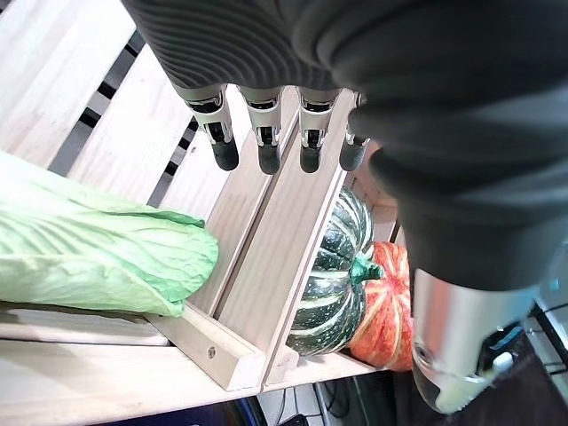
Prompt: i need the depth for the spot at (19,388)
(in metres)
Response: about 0.110 meters

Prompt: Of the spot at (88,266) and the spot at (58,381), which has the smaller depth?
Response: the spot at (58,381)

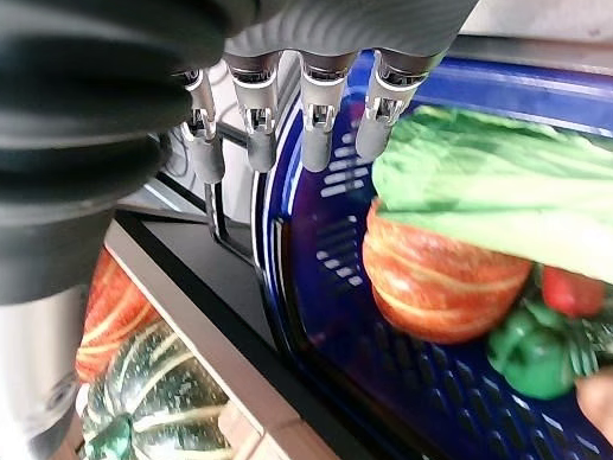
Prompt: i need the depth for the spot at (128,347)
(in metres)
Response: about 0.417 meters

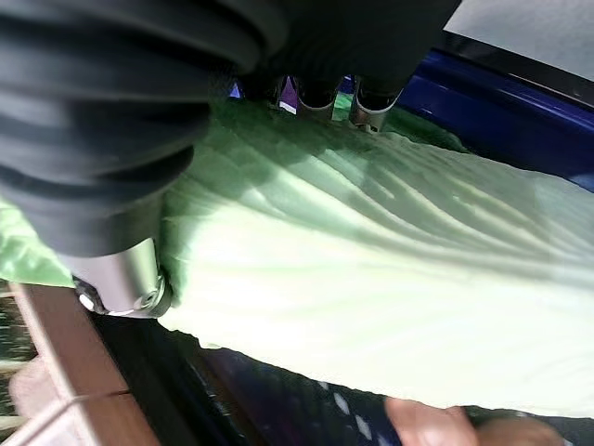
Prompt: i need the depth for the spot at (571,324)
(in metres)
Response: about 0.080 meters

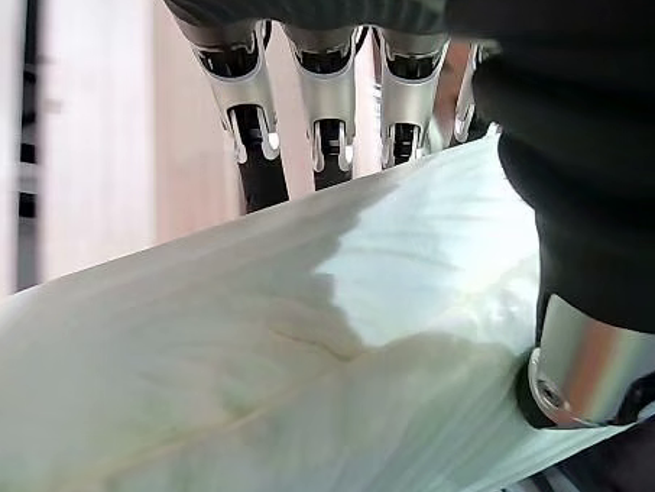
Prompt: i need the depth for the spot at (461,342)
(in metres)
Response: about 0.086 meters

